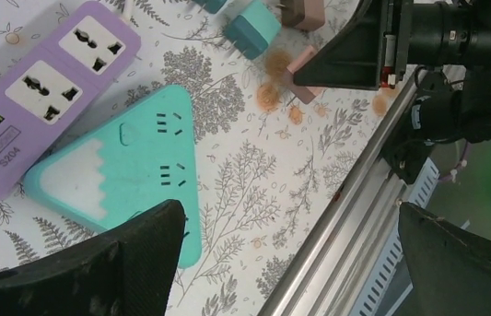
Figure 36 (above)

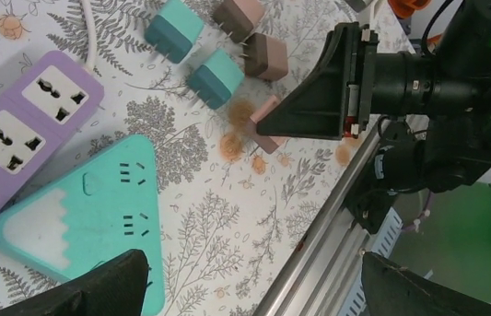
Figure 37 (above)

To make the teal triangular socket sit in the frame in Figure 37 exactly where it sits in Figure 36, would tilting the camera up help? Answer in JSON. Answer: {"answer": "no"}
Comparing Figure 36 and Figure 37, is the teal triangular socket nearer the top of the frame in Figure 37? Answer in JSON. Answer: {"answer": "no"}
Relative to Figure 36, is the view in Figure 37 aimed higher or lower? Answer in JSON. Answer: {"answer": "higher"}
